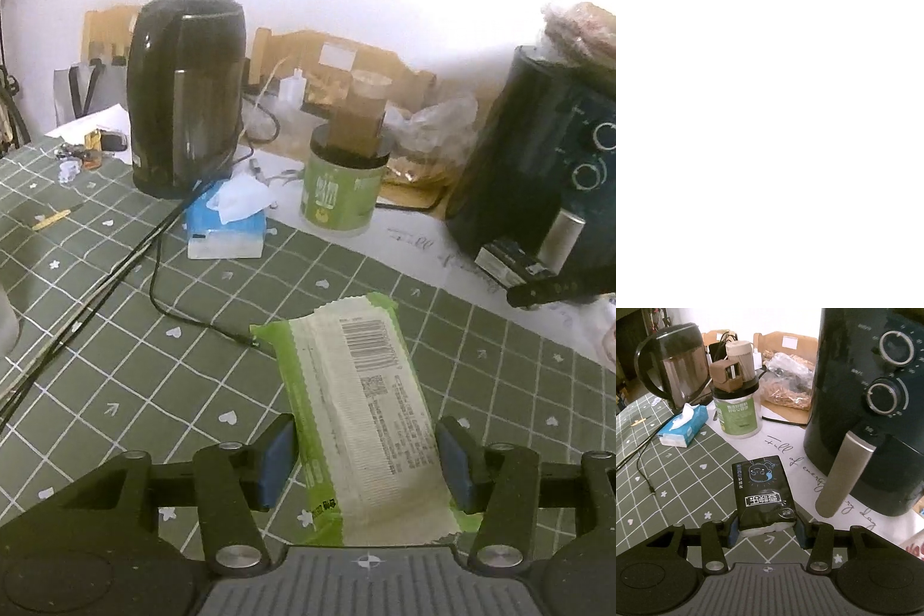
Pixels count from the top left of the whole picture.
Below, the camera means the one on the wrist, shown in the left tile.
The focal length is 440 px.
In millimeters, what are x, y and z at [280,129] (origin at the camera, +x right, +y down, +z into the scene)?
(-54, -301, 709)

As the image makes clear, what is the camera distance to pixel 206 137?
541 millimetres

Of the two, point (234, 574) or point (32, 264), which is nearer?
point (234, 574)

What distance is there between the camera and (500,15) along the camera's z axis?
0.618m

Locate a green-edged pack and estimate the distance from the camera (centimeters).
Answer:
(365, 403), 14.0 centimeters

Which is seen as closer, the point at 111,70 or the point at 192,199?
the point at 192,199

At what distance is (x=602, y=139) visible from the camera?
1.182 ft

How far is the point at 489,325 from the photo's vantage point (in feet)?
1.582

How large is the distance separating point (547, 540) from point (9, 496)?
1.517ft

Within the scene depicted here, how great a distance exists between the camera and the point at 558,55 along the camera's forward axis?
14.83 inches

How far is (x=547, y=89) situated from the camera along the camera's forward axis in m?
0.379

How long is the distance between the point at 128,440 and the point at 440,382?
29.7cm

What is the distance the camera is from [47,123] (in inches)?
53.65

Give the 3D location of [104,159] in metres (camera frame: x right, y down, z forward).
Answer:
(-0.330, -0.234, 0.624)

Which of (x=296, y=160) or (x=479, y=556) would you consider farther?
(x=296, y=160)

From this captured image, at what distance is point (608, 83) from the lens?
1.114 ft

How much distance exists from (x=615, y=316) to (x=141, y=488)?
2.155 ft

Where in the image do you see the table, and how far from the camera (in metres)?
(93, 356), 0.388 metres

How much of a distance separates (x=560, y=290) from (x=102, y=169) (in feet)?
2.058
